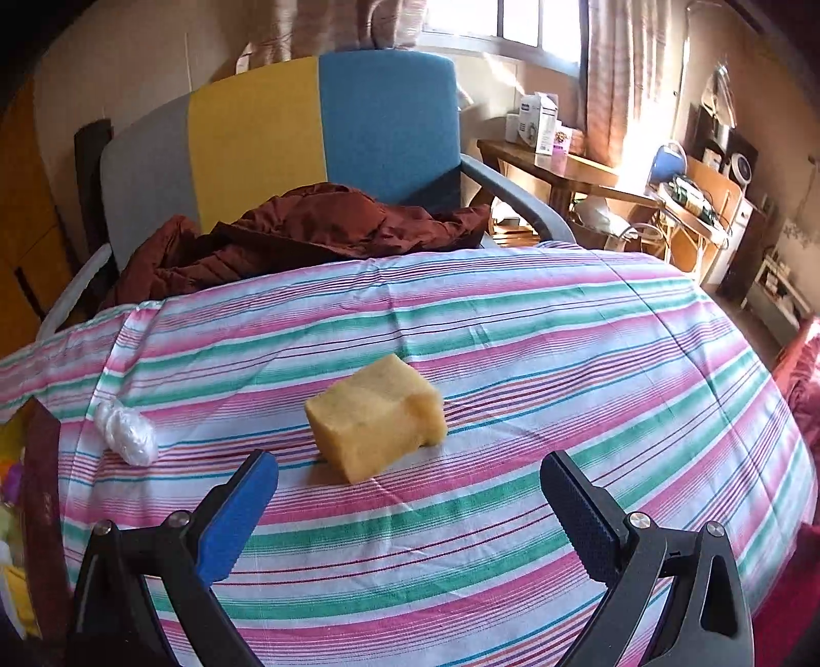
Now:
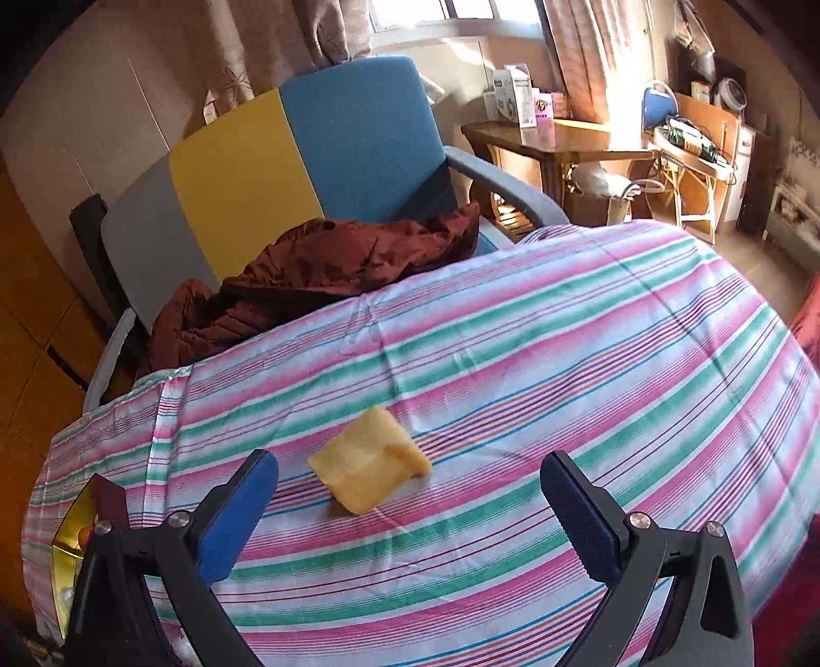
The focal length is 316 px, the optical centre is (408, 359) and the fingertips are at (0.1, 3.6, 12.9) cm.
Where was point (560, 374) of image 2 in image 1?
[575, 365]
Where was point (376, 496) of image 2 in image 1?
[379, 462]
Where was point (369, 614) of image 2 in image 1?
[357, 612]
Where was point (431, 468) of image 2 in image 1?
[443, 438]
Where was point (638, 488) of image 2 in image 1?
[650, 484]
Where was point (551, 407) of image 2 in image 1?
[567, 393]
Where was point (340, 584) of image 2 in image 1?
[319, 571]
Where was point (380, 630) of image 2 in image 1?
[371, 634]
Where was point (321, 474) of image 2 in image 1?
[306, 432]
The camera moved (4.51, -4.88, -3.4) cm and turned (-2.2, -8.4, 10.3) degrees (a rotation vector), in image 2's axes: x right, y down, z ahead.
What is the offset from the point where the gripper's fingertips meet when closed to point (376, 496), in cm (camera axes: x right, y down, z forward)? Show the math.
In image 1: (379, 462)
Lens distortion: small
Corrected for the turn = (379, 462) rotated by (2.2, 8.4, -10.3) degrees = (443, 448)
Shift in x = 443 − 376 = 67 px
Pixels from centre = 443 − 408 = 35 px
Depth = (focal length × move right − pixels from centre × move ahead) / shift = (316 × 4.51 − 35 × (-3.4)) / 67 = (1425.16 − (-119)) / 67 = 1544.16 / 67 = 23.0 cm
Right of the camera ≈ -2.5 cm
Down from the camera ≈ 10.8 cm
From the fingertips = (right, down, depth) − fingertips = (-2.5, 10.8, 23.0) − (0.1, 3.6, 12.9) = (-2.6, 7.2, 10.1) cm
Between the fingers? no
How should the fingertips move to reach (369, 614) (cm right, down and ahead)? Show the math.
In image 1: (357, 612)
Lens distortion: too large to triangulate
Depth by eye ≈ 17.4 cm
Right of the camera ≈ -2.9 cm
Down from the camera ≈ 18.7 cm
From the fingertips = (right, down, depth) − fingertips = (-2.9, 18.7, 17.4) − (0.1, 3.6, 12.9) = (-3.0, 15.1, 4.5) cm
Between the fingers? no
